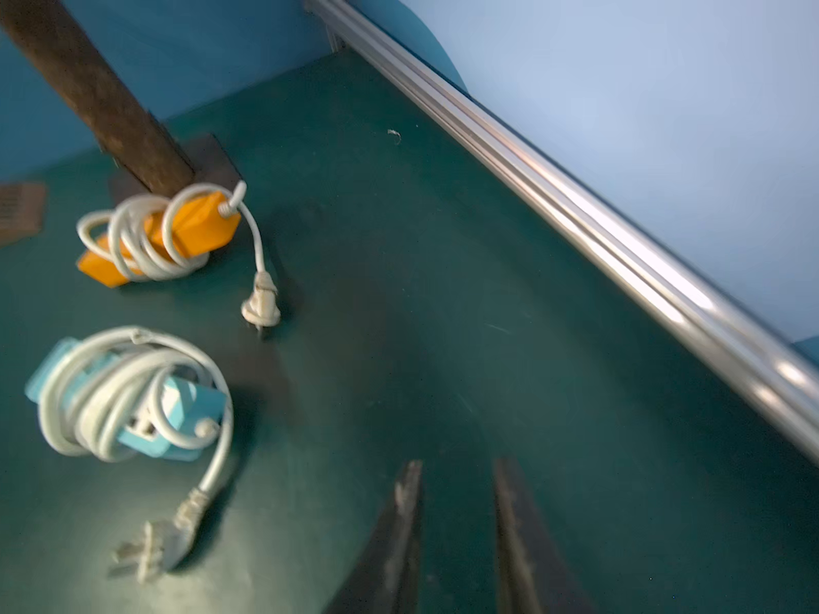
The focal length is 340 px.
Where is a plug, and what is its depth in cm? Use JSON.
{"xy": [152, 555], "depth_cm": 24.2}
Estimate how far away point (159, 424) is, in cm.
24.7
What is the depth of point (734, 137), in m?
0.239
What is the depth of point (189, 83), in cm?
56.6
